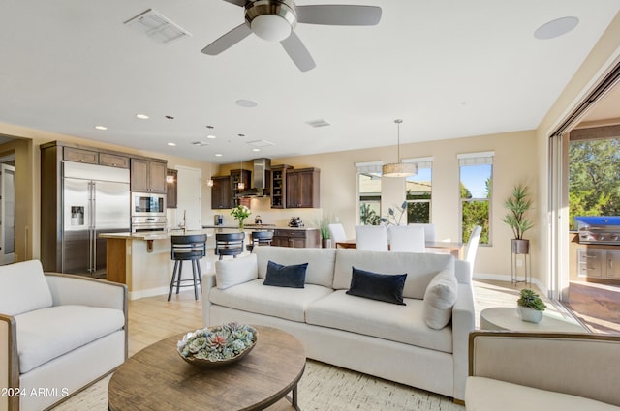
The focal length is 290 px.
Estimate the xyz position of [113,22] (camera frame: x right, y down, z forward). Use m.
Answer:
(-1.55, -1.45, 2.27)

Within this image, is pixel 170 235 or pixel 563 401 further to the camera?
pixel 170 235

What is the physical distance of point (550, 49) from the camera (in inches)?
105

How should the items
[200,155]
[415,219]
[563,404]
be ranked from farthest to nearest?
1. [200,155]
2. [415,219]
3. [563,404]

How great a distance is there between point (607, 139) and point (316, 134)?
4827 millimetres

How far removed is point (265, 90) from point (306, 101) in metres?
0.60

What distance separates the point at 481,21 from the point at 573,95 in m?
1.88

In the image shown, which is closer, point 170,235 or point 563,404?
point 563,404

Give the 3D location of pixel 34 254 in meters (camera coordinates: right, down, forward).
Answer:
(-5.11, 0.92, 5.31)

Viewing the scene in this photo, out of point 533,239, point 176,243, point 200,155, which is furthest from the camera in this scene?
point 200,155

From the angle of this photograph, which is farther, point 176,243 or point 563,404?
point 176,243

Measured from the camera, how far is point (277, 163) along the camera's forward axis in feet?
26.7

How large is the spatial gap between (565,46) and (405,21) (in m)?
1.61

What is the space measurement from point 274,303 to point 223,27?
2398mm

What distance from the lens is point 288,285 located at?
2.93 m

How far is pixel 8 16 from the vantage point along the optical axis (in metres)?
2.18

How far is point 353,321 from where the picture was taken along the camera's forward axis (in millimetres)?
2229

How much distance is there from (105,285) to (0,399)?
88 centimetres

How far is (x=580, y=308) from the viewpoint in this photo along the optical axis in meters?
3.66

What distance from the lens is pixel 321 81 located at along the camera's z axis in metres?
3.30

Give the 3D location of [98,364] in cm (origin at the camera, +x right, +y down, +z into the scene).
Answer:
(-156, 117, 211)

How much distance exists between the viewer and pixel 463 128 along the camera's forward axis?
201 inches

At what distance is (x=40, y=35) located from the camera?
2.41 metres
